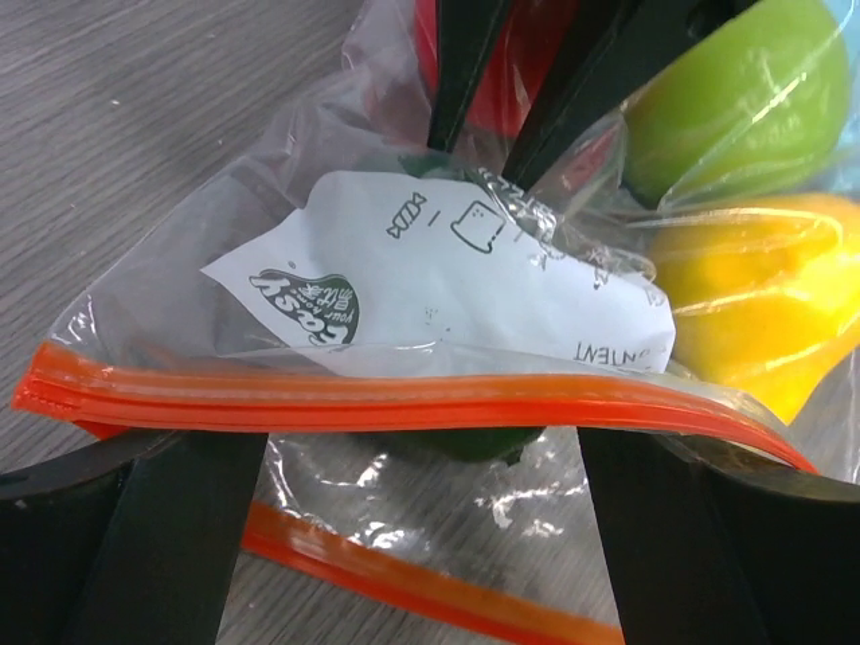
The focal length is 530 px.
Q1. How far are you from the crinkled zip-top bag seen at column 442, row 288? Measure from the fingertips. (in centimeters) Number only.
A1. 4.2

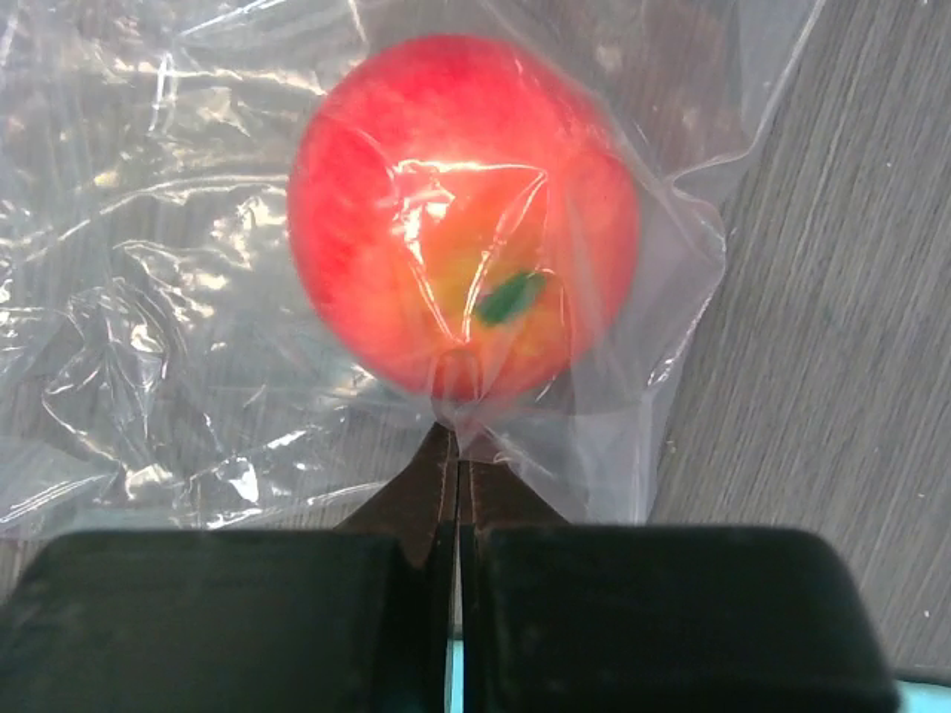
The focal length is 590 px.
Q2. How far are you from the apple? Measure from the fingertips. (in centimeters) Number only.
A2. 6.1

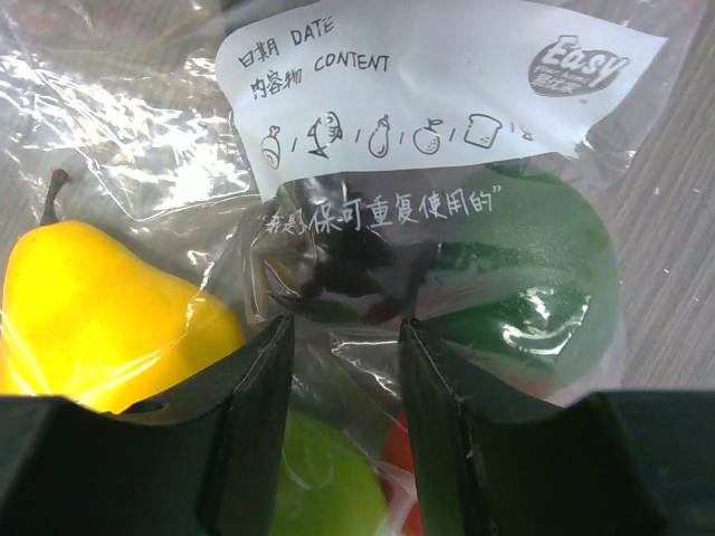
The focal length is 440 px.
Q3. How far are you from the white label seen at column 425, row 91? Measure from the fingertips. (in centimeters) Number only.
A3. 7.8

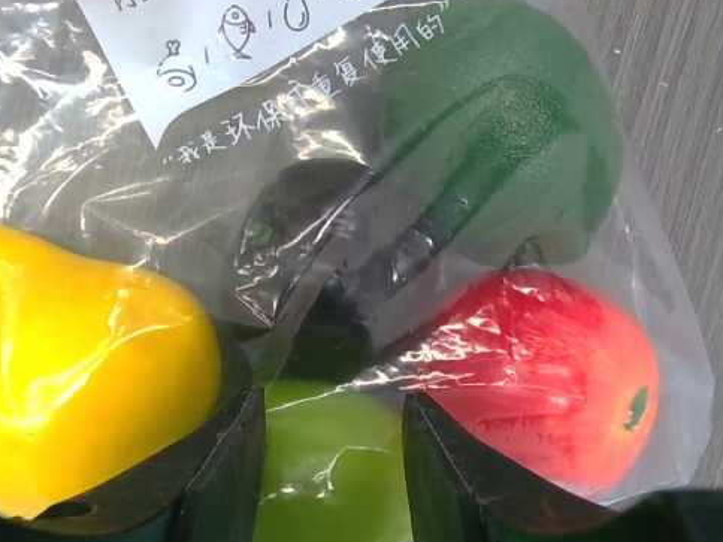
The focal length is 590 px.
Q4. How far are you from the fake food? Measure from the fingertips. (in centimeters) Number only.
A4. 6.4

